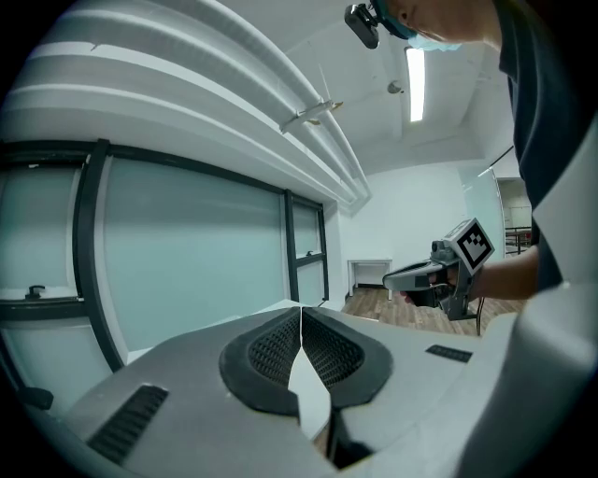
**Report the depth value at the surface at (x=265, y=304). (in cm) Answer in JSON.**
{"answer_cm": 137}

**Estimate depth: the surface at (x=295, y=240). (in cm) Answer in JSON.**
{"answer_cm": 187}

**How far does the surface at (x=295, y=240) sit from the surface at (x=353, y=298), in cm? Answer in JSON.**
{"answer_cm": 169}

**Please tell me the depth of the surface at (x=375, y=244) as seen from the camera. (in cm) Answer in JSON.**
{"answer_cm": 281}

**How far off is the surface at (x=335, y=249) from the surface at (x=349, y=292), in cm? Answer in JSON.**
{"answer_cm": 103}

